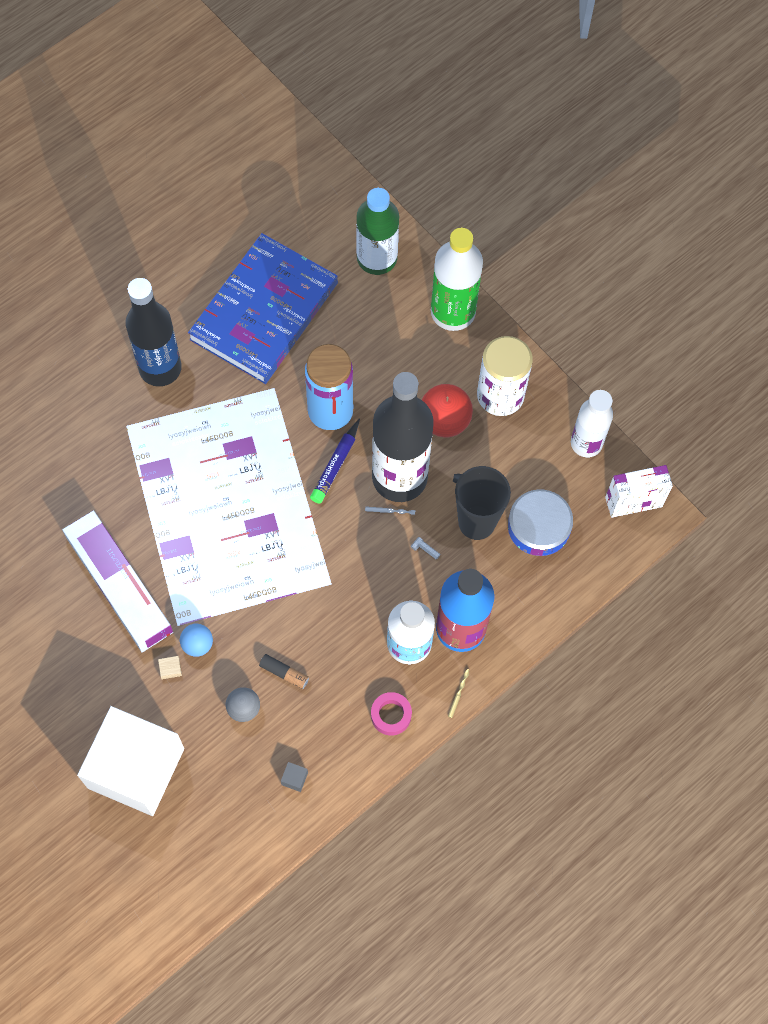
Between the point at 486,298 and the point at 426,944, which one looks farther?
the point at 426,944

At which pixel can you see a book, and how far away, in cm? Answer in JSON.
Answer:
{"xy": [263, 308], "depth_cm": 232.9}

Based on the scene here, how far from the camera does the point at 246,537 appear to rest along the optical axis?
2.235 meters

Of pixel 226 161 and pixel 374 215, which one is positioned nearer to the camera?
pixel 374 215

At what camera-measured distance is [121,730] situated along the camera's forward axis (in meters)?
2.053

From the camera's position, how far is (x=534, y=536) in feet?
7.234

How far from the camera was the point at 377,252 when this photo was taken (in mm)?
2315

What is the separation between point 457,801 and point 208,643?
849 mm

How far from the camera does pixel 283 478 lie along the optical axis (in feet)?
7.434

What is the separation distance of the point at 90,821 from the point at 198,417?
1.860ft

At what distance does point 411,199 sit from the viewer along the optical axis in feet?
10.697

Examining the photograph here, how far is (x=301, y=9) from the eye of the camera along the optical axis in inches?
134.32

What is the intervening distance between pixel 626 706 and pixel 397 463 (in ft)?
3.191

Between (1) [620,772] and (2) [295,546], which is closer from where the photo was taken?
(2) [295,546]

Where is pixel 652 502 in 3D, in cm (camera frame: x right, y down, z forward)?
(35.9, -1.3, 223.0)

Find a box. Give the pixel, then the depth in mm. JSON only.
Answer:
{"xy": [117, 581], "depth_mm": 2175}

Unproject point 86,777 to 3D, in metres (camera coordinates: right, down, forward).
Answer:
(-0.363, 0.324, 2.032)

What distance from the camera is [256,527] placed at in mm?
2241

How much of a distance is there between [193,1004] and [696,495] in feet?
4.131
